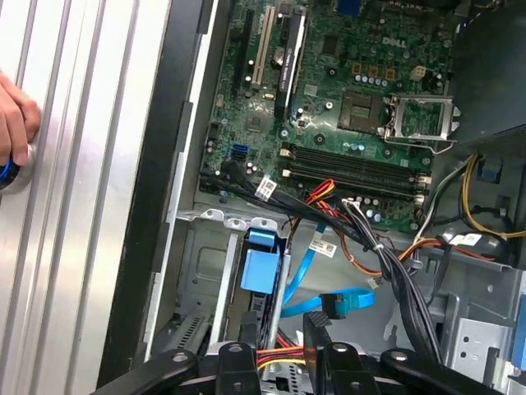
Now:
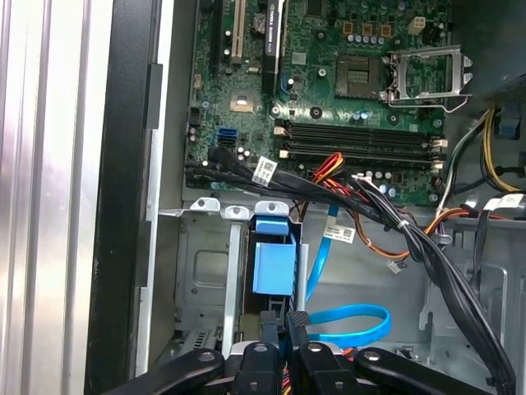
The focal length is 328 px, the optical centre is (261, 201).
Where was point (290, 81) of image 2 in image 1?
[300, 110]
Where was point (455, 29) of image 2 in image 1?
[454, 78]
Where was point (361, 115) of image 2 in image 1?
[358, 146]
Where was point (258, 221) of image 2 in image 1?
[251, 233]
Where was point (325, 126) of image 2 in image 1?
[325, 152]
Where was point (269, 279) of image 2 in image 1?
[255, 280]
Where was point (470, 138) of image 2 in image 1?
[454, 177]
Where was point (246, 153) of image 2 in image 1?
[254, 168]
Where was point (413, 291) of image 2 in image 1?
[387, 306]
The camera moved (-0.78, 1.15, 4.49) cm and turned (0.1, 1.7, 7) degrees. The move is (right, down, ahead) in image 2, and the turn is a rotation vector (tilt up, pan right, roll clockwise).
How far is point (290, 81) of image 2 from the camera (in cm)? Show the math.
In image 1: (300, 110)
Lens distortion: small
Corrected for the turn = (300, 110) rotated by (-0.1, -1.7, -7) degrees = (279, 107)
Shift in y = 107 − 81 = 26 px
Pixels from centre = 107 − 201 = -94 px
Depth = (focal length × move down − pixels from centre × move ahead) ÷ shift = (328 × 1.15 − (-94) × 4.49) ÷ 26 = (377.2 − (-422.06)) ÷ 26 = 799.26 ÷ 26 = 30.7 cm
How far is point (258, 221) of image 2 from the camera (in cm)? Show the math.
In image 1: (251, 233)
Lens distortion: small
Corrected for the turn = (251, 233) rotated by (-0.1, -1.7, -7) degrees = (245, 235)
Shift in y = 235 − 221 = 14 px
Pixels from centre = 235 − 201 = 34 px
Depth = (focal length × move down − pixels from centre × move ahead) ÷ shift = (328 × 1.15 − 34 × 4.49) ÷ 14 = (377.2 − 152.66) ÷ 14 = 224.54 ÷ 14 = 16.0 cm
